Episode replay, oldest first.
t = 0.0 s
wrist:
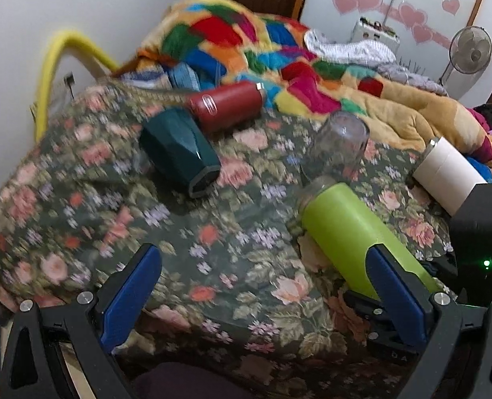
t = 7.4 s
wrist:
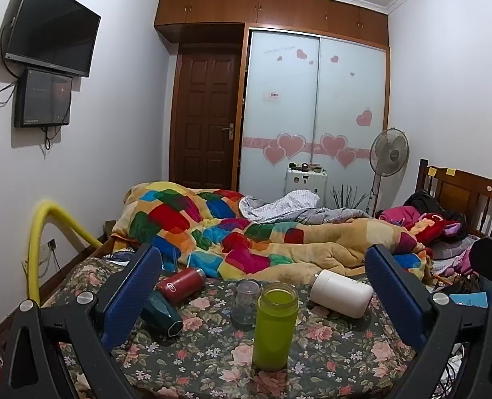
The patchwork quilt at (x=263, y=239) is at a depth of 105.8 cm.
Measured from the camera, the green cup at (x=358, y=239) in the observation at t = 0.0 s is 19.9 cm away.
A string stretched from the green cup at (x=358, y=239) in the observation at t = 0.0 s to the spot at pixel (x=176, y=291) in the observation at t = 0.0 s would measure 17.3 cm.
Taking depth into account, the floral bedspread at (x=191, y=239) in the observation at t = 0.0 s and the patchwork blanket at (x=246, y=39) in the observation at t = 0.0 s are 73.8 cm apart.
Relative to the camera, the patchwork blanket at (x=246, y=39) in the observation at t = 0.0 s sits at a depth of 70.2 cm.
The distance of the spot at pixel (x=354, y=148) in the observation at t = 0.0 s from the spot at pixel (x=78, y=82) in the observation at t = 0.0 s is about 145.1 cm.
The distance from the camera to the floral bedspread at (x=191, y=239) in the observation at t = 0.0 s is 24.8 cm.
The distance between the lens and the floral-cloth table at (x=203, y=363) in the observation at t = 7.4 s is 38.1 cm.
